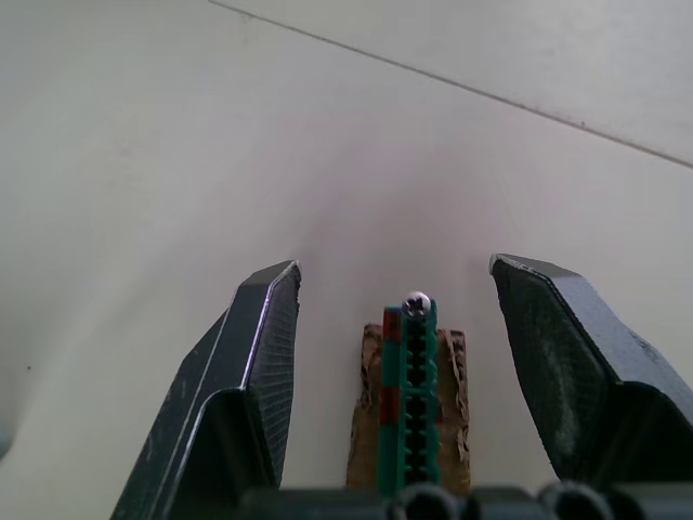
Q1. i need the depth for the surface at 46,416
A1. 0.098 m.

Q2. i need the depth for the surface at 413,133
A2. 0.136 m.

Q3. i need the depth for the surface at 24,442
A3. 0.096 m.

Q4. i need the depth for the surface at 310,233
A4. 0.118 m.

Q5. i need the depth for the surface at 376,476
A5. 0.084 m.

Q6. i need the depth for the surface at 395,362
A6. 0.085 m.

